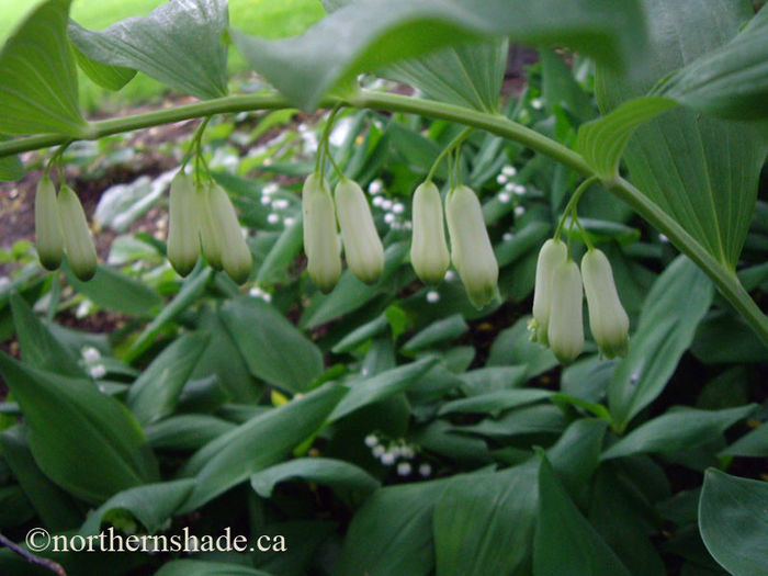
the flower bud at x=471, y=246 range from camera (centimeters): 19
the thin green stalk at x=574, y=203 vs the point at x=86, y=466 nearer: thin green stalk at x=574, y=203
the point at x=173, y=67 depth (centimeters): 18
